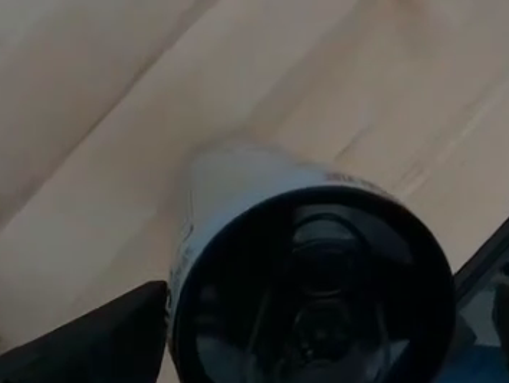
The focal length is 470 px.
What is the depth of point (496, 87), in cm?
25.5
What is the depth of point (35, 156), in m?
0.21
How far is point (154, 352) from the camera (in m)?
0.10
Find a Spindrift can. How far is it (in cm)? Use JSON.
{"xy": [312, 287], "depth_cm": 9.4}
